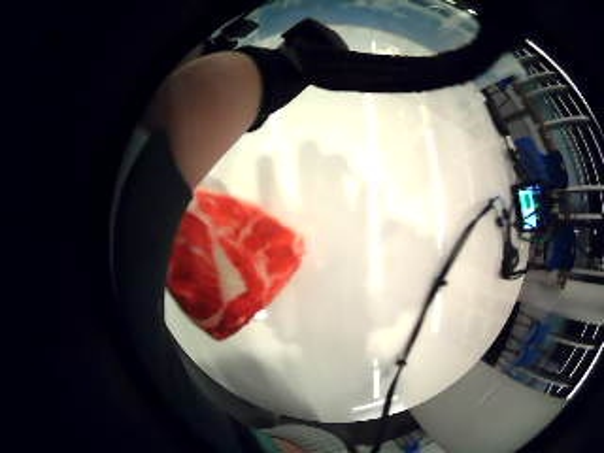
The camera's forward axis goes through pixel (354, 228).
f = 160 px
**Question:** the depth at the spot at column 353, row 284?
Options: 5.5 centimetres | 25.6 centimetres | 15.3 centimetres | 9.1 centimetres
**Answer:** 15.3 centimetres

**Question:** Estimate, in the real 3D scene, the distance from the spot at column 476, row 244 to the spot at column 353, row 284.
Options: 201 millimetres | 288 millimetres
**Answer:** 201 millimetres

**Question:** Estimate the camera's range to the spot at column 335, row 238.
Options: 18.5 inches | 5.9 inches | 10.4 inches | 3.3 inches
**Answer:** 5.9 inches

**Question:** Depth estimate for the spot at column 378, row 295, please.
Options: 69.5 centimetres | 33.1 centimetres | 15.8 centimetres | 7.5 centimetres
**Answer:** 15.8 centimetres

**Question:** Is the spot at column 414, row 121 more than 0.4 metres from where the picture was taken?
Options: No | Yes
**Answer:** No

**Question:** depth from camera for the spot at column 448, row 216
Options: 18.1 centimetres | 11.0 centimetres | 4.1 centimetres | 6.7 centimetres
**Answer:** 18.1 centimetres

